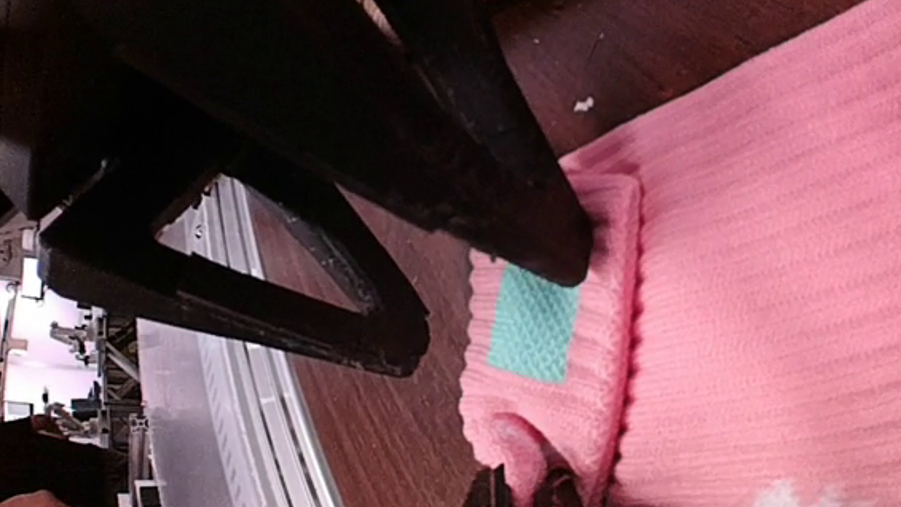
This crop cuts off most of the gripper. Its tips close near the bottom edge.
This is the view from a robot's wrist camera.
Measured from the fingertips in the gripper frame, the pink sock at column 772, row 385 lies 3.4 centimetres to the right, 3.7 centimetres up and 1.2 centimetres back.
